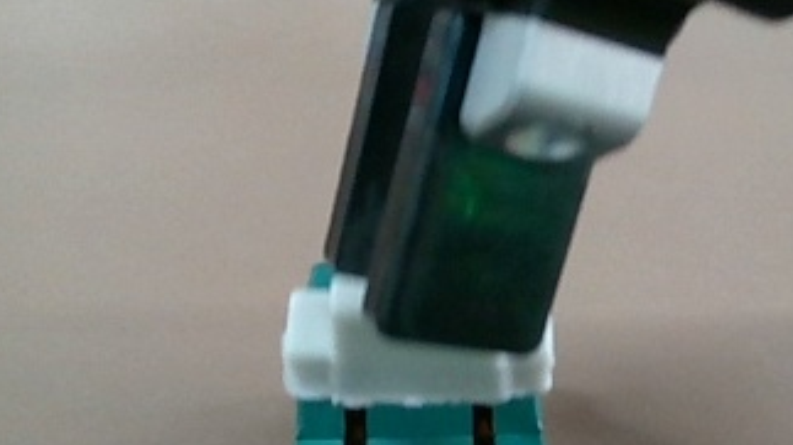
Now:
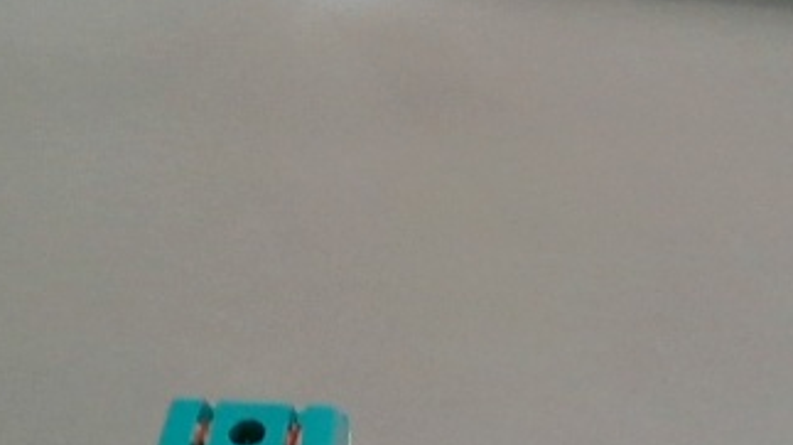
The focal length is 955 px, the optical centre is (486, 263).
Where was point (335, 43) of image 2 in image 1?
hidden
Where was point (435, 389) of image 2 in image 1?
[590, 312]
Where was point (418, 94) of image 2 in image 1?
hidden
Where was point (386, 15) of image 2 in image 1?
hidden
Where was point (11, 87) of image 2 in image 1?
[50, 81]
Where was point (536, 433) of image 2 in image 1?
[723, 346]
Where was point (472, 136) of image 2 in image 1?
hidden
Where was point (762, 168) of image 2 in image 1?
out of view
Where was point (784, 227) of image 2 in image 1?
out of view
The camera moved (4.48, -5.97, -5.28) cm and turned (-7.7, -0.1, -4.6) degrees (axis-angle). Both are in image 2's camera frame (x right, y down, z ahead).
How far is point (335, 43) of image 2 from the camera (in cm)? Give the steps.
Same point in image 1: hidden, so can't triangulate
Estimated depth ≈ 48.1 cm
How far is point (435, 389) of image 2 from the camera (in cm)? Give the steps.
Same point in image 1: (590, 312)
Lens distortion: small
Without the rotation = (590, 312) rotated by (7.7, 0.1, 4.6) degrees = (593, 192)
Shift in y = 192 - 389 = -197 px
Pixels from centre = 192 - 263 = -71 px
Depth = (focal length × move down - pixels from centre × move ahead) / shift = (955 × (-5.97) - (-71) × (-5.28)) / (-197) = (-5701.35 - 374.88) / (-197) = -6076.23 / (-197) = 30.8 cm
